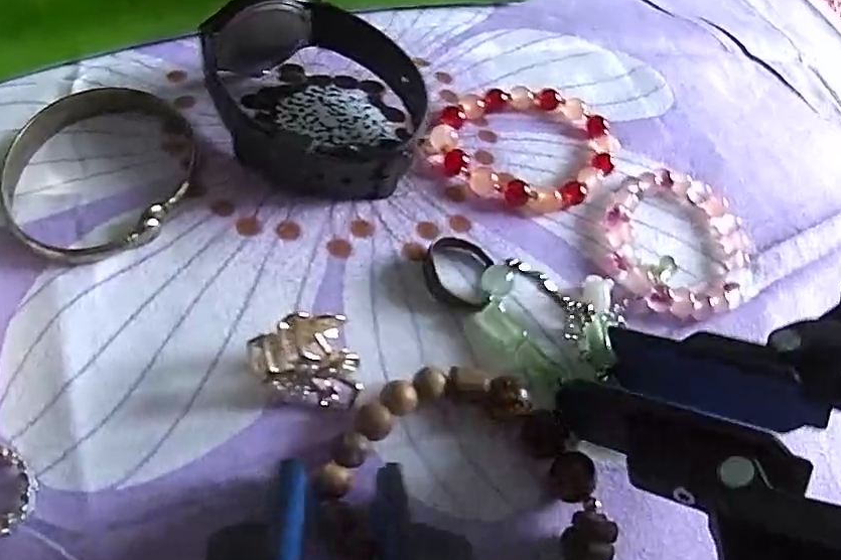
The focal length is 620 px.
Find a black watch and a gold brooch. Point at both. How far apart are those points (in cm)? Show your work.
Black watch: at (356, 155), depth: about 15.3 cm
Gold brooch: at (299, 360), depth: about 13.0 cm
Gap in the image plane: about 5.2 cm
Depth gap = 15.3 - 13.0 = 2.3 cm
Total distance = sqrt(gap in the image plane^2 + depth gap^2) = sqrt(5.2^2 + 2.3^2) = 5.7 cm
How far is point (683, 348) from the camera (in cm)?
12.4
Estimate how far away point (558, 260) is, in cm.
16.4
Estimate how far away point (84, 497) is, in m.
0.124
